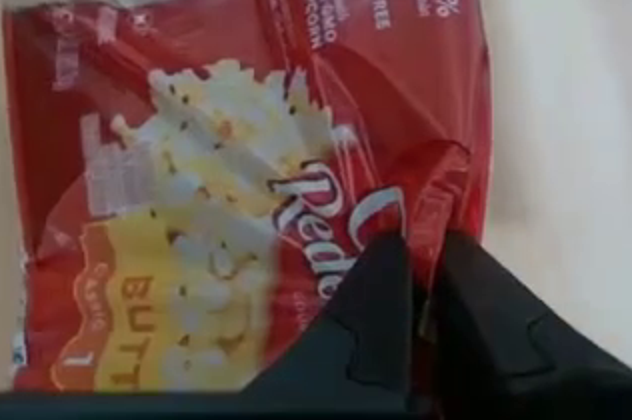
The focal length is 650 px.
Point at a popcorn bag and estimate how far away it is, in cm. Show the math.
Pixel: (247, 61)
Edge pixels: (13, 147), (489, 111)
Size in pixels = √((489 − 13)² + (147 − 111)²) = 477 px
Real size ≈ 10.2 cm
Depth = focal length × real size / size in pixels = 650 × 10.2 / 477 = 13.9 cm
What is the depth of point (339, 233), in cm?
11.9
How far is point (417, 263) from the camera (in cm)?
9.5
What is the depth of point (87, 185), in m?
0.137
